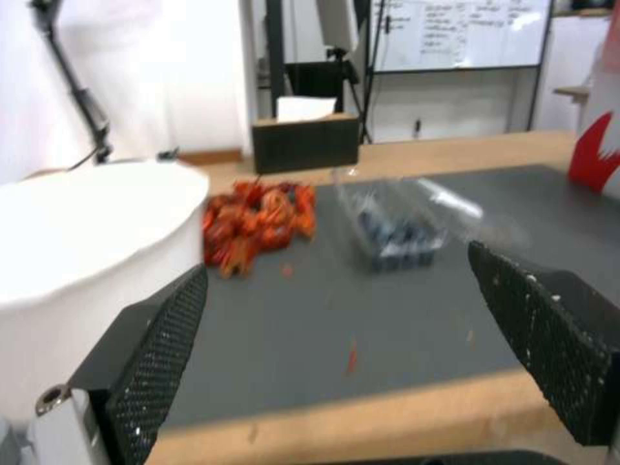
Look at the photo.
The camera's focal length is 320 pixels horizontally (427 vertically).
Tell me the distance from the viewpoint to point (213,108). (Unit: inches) 29in.
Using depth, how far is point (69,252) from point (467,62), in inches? 118in.
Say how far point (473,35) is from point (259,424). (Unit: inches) 119in.
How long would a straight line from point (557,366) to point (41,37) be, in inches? 36in.
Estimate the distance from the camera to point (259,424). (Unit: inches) 9in.
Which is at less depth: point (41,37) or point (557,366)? Point (557,366).
